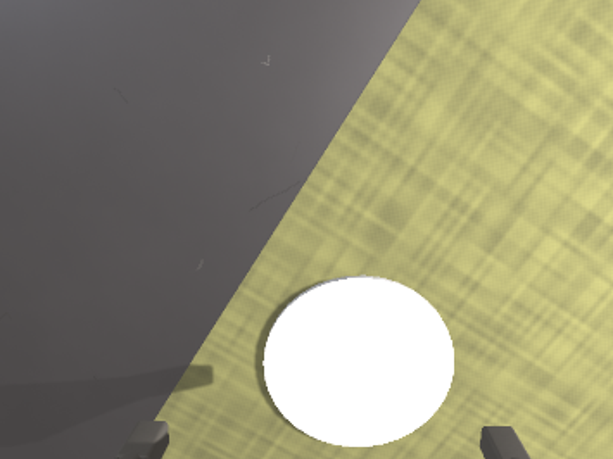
(1) Estimate the distance from the camera to the spot at <365, 80>. A rough figure will do. Say it as you would aloud.
Solution: two hundred thirteen millimetres
(2) Is the spot at <339, 228> less than 100 millimetres away from where the picture was taken? Yes or no?
Solution: no
(3) Find the distance between the coaster at <358, 361> and the camera. A rough figure will do. Say it as you would aloud.
Solution: two hundred forty-three millimetres
(4) how far the spot at <460, 364> from the coaster at <358, 361>
A rough figure will do. Say it as you would aloud.
Solution: fifty-three millimetres
(5) Find the depth of the spot at <316, 458>. A rough figure will do. Say it as you would aloud.
Solution: two hundred sixty-three millimetres
(6) What's the camera's distance to the spot at <460, 364>? A rough figure will do. Say it as you would aloud.
Solution: two hundred forty-five millimetres
